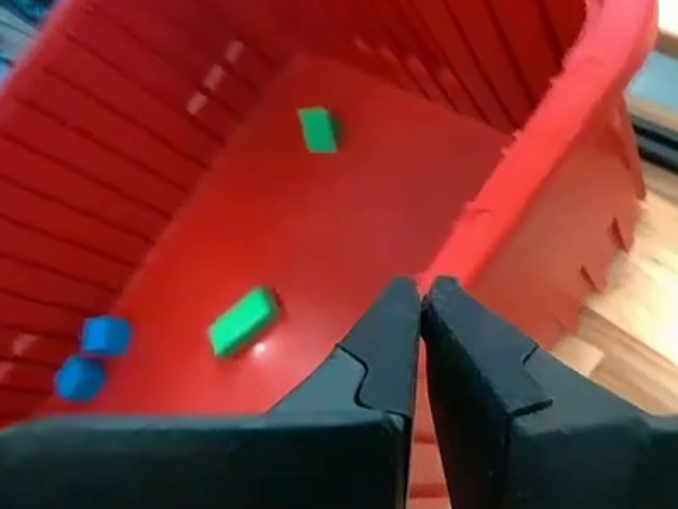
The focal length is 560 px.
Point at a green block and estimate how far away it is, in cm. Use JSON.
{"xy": [249, 315], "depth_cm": 44.0}
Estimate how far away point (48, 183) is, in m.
0.45
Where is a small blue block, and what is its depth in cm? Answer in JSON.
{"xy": [104, 337], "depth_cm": 49.6}
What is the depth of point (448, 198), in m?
0.41
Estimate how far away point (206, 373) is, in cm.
45.7
